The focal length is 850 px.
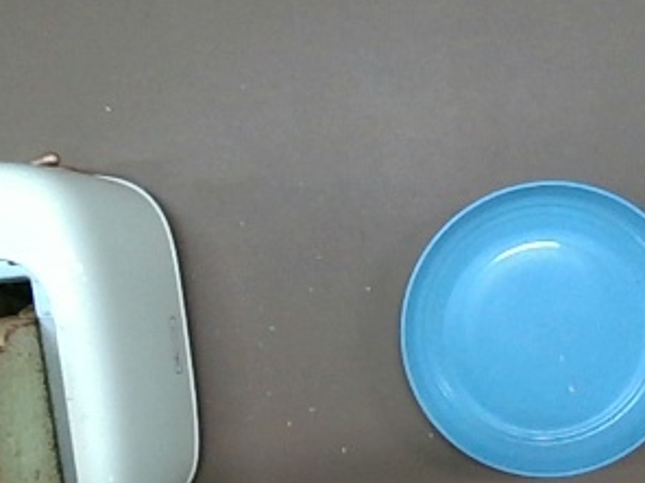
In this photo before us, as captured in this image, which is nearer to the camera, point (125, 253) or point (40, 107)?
point (125, 253)

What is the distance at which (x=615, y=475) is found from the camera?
563 mm

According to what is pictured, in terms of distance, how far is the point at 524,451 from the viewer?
55.8 centimetres

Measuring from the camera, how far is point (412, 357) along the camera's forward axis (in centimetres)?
56.4

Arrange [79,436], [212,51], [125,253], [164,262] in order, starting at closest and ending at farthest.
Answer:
[79,436] < [125,253] < [164,262] < [212,51]

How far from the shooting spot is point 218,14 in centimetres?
60.4

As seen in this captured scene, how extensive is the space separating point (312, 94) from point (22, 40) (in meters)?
0.202

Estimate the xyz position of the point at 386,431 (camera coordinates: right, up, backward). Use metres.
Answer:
(0.045, -0.135, -0.584)

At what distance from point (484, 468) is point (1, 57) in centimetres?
43.9

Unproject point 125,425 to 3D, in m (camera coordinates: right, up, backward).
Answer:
(-0.107, -0.101, -0.462)

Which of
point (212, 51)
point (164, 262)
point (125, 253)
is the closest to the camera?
point (125, 253)

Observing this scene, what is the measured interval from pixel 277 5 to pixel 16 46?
0.596 ft

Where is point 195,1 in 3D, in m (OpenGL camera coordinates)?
(-0.084, 0.159, -0.606)

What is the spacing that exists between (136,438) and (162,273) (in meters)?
0.122

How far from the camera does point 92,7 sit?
61.4 cm

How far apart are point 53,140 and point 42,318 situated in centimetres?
20.5

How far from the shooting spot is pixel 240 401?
1.957 feet

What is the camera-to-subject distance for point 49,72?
0.617 m

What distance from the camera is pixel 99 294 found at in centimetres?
45.7

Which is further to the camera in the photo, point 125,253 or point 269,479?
point 269,479

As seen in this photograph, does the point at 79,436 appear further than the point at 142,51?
No

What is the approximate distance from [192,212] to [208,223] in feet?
0.042

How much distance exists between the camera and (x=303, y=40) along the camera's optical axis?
59.7 cm
